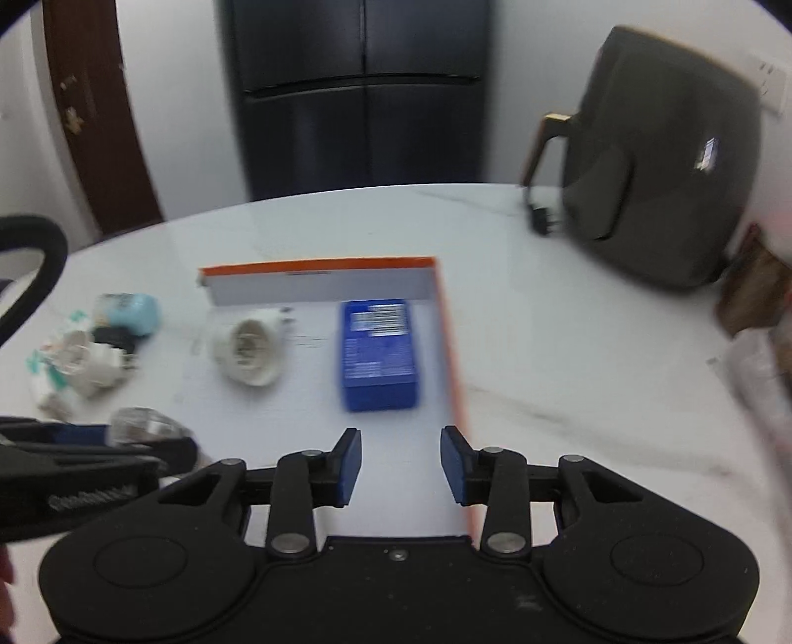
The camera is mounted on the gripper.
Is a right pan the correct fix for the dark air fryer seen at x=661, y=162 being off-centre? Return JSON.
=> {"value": "yes"}
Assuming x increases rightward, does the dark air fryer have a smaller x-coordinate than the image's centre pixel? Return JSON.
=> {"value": "no"}
